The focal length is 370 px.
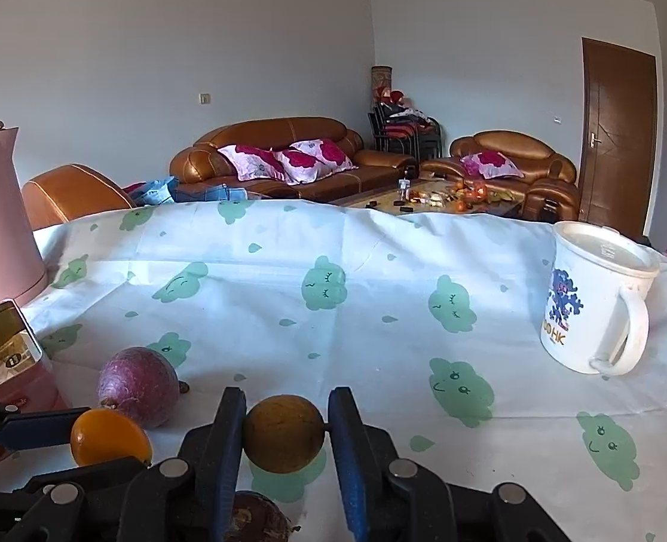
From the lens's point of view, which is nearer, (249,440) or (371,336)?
(249,440)

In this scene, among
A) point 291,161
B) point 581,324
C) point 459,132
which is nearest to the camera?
point 581,324

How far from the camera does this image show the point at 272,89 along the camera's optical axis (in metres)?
3.116

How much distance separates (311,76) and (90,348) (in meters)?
3.811

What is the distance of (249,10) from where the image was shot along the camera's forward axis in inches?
104.94

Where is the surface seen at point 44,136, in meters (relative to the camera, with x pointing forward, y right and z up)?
(1.726, -1.827, 0.947)

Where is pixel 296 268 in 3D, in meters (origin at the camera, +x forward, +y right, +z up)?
(0.370, -0.038, 0.002)

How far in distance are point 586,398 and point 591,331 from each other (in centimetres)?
4.9

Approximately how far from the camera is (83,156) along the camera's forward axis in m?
1.992

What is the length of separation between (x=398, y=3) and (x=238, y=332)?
4.871 meters

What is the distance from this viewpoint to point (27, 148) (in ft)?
5.412

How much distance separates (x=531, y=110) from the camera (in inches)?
129.50

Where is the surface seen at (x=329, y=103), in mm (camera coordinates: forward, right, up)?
(3719, 3, 1826)

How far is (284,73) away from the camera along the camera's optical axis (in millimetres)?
3175

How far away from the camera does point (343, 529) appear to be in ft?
0.456

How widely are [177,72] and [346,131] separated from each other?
1832mm

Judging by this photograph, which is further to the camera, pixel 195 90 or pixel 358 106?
pixel 358 106

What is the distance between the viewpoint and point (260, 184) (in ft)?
7.115

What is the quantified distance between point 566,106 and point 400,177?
210.3 cm

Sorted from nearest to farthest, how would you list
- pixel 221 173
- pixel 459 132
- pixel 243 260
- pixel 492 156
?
pixel 243 260 → pixel 221 173 → pixel 492 156 → pixel 459 132

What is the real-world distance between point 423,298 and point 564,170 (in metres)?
3.549

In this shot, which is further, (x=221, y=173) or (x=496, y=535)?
(x=221, y=173)

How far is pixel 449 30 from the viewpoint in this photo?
345.5 cm
